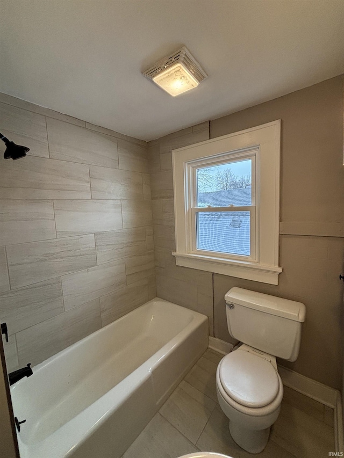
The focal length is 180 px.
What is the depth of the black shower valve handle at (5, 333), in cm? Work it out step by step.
Edge pixels: (3, 322), (6, 342)
True size ≈ 6.3 cm
Size in the image = √((6 − 3)² + (342 − 322)²) = 20 px
Depth = focal length × true size ÷ size in the image = 180 × 6.3 ÷ 20 = 56.7 cm
